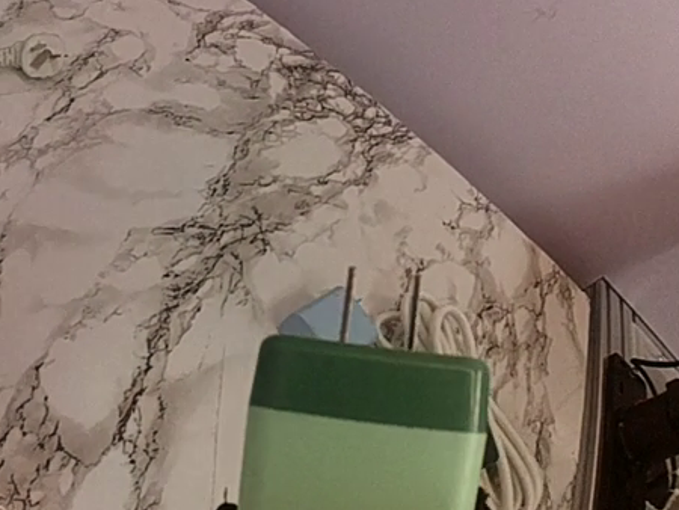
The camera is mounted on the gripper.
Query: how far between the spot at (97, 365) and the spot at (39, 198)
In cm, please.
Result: 10.5 centimeters.
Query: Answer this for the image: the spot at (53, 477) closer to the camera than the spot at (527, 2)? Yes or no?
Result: Yes.
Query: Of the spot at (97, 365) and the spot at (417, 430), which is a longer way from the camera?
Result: The spot at (97, 365).
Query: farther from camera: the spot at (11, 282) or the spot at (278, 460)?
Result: The spot at (11, 282).
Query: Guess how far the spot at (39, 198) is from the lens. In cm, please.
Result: 25.8 centimeters.
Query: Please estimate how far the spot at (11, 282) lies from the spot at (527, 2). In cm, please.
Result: 48.2 centimeters.
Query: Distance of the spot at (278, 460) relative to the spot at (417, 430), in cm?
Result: 2.3 centimeters.
